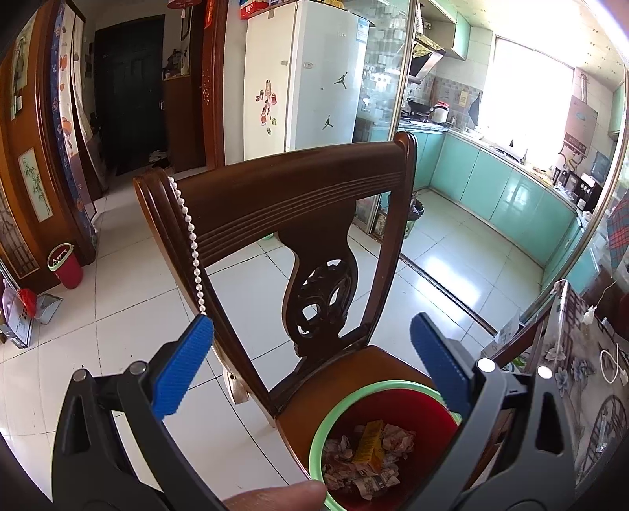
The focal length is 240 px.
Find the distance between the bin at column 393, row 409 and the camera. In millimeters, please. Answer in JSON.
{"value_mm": 359}
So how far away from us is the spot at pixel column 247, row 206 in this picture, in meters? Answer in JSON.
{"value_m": 0.23}
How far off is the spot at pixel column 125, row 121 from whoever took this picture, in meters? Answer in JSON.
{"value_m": 2.03}
